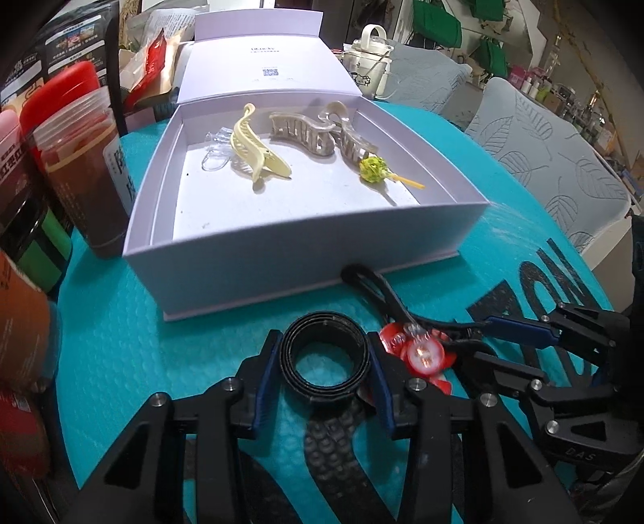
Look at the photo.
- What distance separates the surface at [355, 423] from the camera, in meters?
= 0.108
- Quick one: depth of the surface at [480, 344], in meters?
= 0.114
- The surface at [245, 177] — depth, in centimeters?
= 20.3
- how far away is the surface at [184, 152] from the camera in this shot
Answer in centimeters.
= 21.0
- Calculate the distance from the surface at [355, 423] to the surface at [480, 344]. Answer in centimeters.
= 8.1
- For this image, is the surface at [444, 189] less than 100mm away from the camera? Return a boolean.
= False
